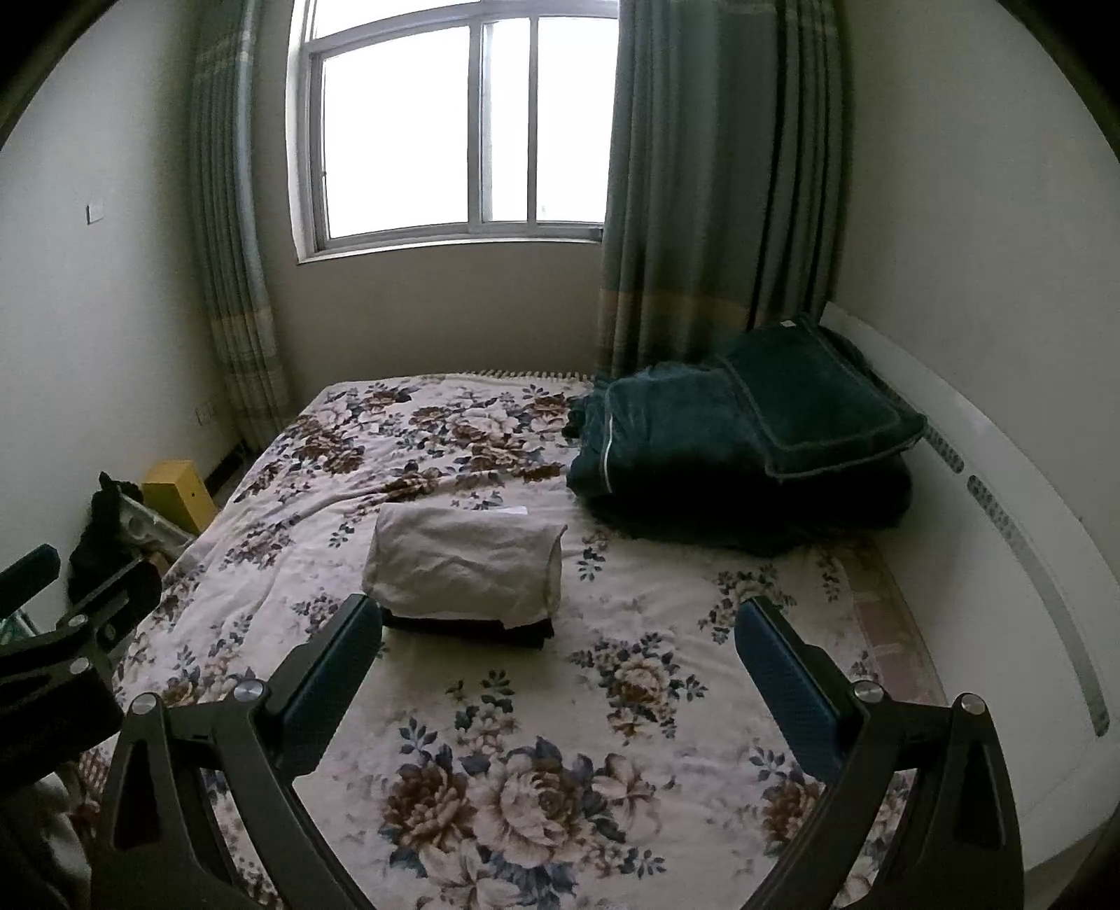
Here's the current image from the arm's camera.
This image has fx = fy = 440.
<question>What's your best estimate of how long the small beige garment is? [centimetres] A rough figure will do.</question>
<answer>My estimate is 33 centimetres.</answer>
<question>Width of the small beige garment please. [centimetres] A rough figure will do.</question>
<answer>It's about 18 centimetres across.</answer>
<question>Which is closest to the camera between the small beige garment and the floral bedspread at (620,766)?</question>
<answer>The floral bedspread is the nearer one.</answer>
